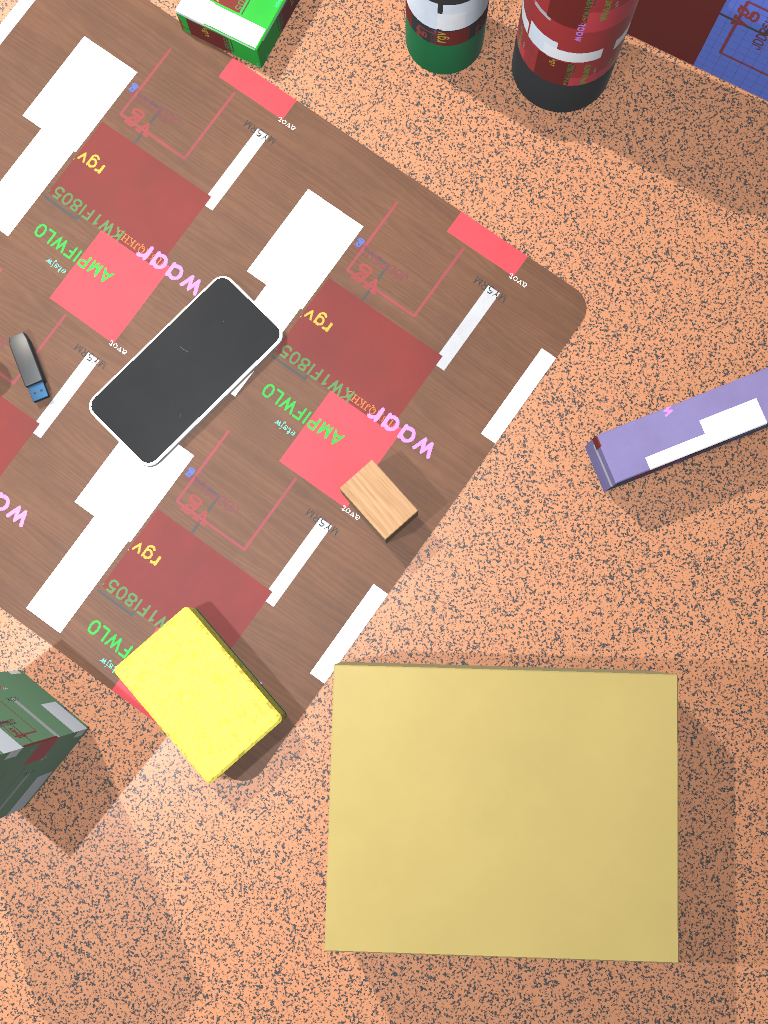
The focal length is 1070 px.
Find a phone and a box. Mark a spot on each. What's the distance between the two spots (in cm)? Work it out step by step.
Phone: pixel (186, 371), depth: about 78.7 cm
Box: pixel (503, 812), depth: about 67.8 cm
Offset in the image plane: about 36.7 cm
Depth offset = 78.7 - 67.8 = 10.9 cm
Straight-line distance = sqrt(offset in the image plane^2 + depth offset^2) = sqrt(36.7^2 + 10.9^2) = 38.3 cm
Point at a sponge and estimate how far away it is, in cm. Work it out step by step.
Pixel: (200, 693)
Opposite edges: (151, 636), (248, 749)
Size in the image = sqrt((248 - 151)^2 + (749 - 636)^2) = 149 px
True size: about 10.3 cm
Distance = focal length * true size / size in the image = 1070 * 10.3 / 149 = 74.0 cm
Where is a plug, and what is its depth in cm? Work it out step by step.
Pixel: (29, 366)
Opposite edges: (17, 334), (41, 399)
Size in the image = sqrt((41 - 17)^2 + (399 - 334)^2) = 69 px
True size: about 5.2 cm
Distance = focal length * true size / size in the image = 1070 * 5.2 / 69 = 80.6 cm
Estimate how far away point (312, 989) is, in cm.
74.5
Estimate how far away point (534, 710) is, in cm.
68.5
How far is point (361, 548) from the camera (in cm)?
77.8
